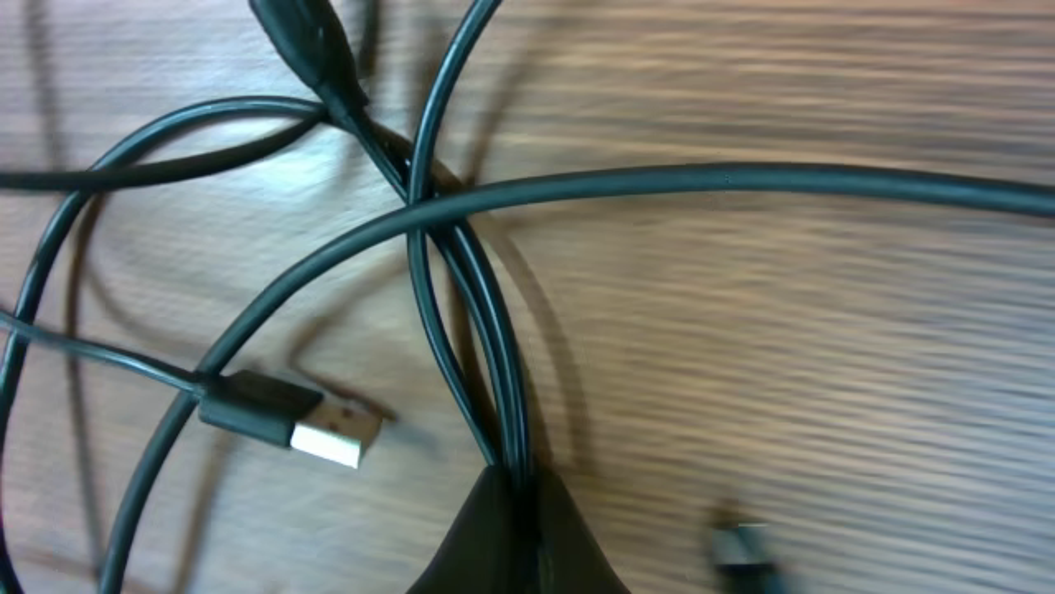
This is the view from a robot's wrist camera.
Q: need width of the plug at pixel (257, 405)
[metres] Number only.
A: 0.012
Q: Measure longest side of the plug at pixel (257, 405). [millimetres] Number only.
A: 33
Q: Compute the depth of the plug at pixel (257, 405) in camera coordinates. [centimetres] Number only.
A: 9.6
